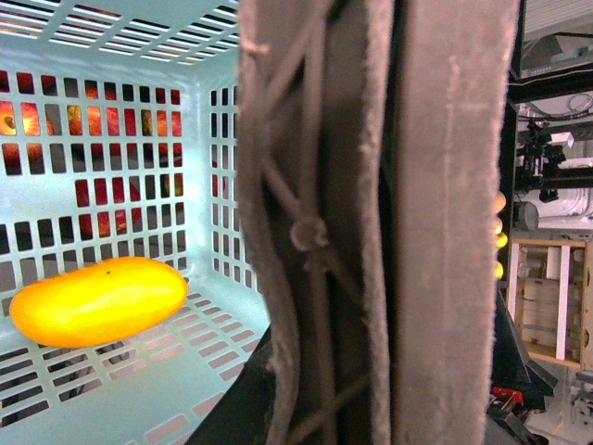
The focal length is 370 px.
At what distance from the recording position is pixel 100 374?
9.60 inches

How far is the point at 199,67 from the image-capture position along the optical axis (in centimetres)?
29.9

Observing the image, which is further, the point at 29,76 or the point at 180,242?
the point at 180,242

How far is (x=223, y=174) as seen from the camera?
12.55 inches

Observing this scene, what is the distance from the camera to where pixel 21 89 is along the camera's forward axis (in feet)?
0.797

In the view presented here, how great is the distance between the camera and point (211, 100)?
314 mm

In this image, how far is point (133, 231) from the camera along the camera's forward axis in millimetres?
310

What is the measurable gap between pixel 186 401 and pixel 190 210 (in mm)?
169

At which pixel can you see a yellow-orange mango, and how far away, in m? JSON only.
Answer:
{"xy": [97, 302], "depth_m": 0.251}

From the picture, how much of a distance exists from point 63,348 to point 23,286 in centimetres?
5.4

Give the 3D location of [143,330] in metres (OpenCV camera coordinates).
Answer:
(-0.115, 0.077, 0.276)

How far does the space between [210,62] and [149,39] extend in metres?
0.063

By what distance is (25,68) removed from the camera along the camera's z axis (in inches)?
9.33

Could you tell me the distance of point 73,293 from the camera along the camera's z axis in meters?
0.249

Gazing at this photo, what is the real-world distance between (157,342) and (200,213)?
0.392ft

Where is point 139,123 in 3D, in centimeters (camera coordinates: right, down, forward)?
(-12.6, -8.3, 29.5)
